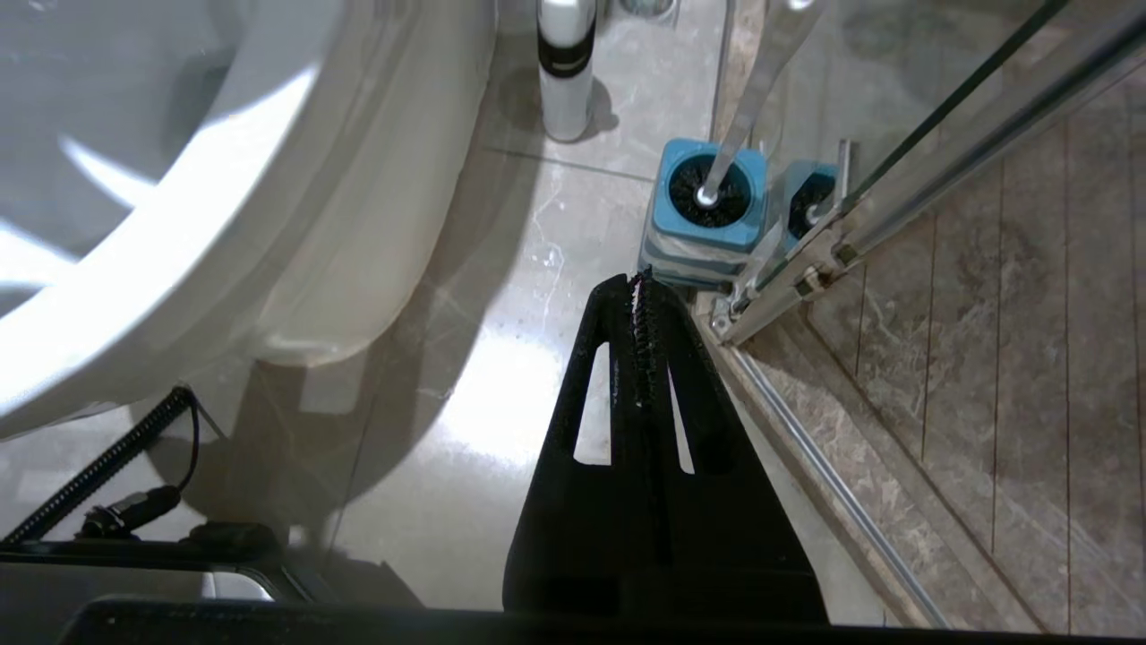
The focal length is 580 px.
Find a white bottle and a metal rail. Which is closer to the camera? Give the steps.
White bottle: pixel (567, 72), depth ≈ 54.4 cm
Metal rail: pixel (898, 186), depth ≈ 28.2 cm
Compare the depths: 28.2 < 54.4
Closer: metal rail
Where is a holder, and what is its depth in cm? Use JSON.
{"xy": [708, 202], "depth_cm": 50.4}
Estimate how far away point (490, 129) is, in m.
0.670
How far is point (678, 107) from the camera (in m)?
0.706
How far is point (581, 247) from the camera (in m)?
0.649
